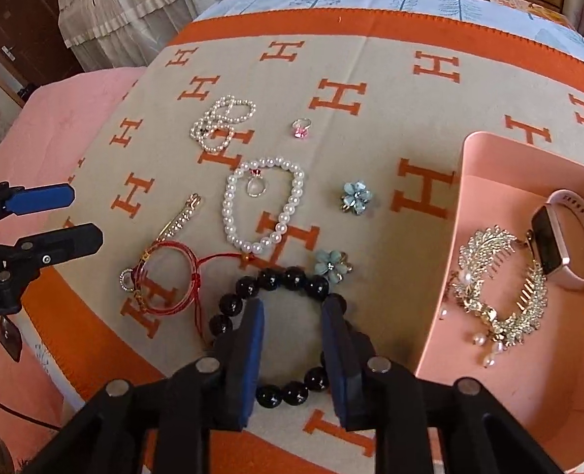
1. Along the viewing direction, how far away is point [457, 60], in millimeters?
Roughly 230 millimeters from the viewpoint.
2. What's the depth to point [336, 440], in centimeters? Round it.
15 centimeters, roughly.
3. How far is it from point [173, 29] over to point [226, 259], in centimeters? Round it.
About 141 centimeters.
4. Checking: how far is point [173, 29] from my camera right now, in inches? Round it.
I'd say 43 inches.
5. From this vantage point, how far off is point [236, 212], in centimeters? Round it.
23 centimeters, roughly.
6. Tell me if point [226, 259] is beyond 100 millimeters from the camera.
yes
